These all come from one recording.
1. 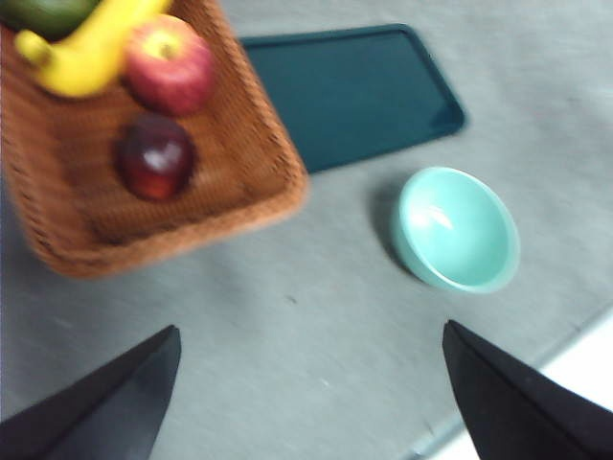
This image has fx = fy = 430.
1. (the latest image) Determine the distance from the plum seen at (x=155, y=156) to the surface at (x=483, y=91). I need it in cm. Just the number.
45.0
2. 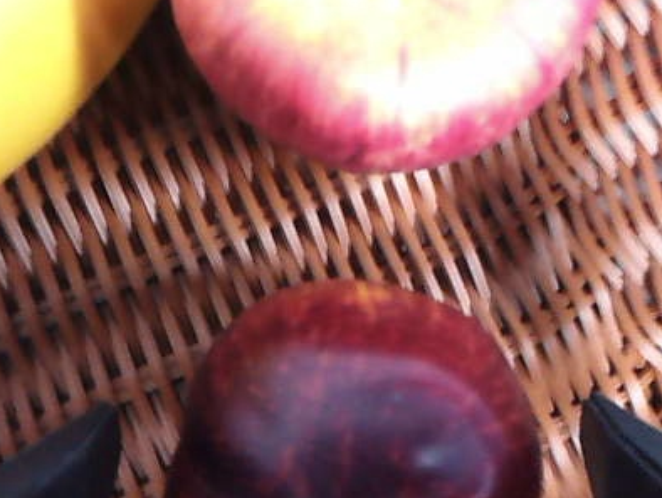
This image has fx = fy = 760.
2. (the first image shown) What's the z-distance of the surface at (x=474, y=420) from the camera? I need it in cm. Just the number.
10.3
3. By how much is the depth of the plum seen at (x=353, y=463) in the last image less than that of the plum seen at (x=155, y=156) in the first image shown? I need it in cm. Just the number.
20.9
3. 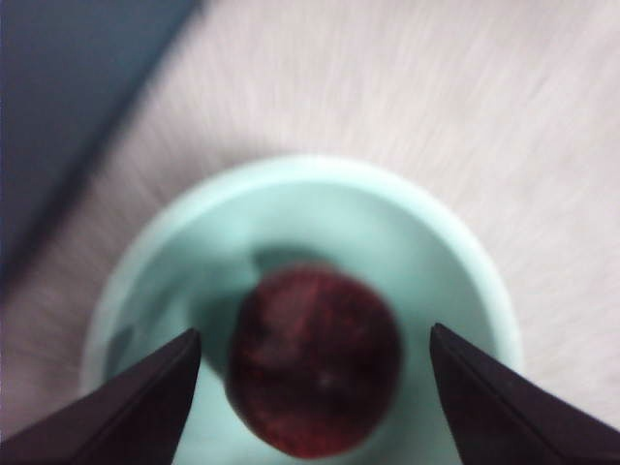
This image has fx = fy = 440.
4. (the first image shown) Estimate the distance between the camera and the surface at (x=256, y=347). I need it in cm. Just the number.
35.0
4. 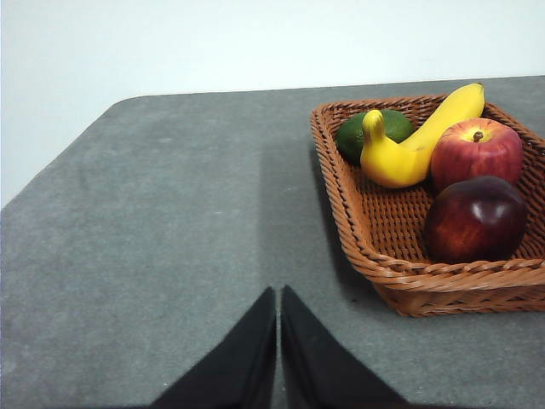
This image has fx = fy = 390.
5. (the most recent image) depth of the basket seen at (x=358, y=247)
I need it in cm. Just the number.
22.7
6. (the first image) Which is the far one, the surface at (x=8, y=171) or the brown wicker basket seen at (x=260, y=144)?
brown wicker basket seen at (x=260, y=144)
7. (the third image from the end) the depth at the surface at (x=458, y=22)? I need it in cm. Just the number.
10.2
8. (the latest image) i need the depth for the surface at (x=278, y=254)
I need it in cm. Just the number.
32.0
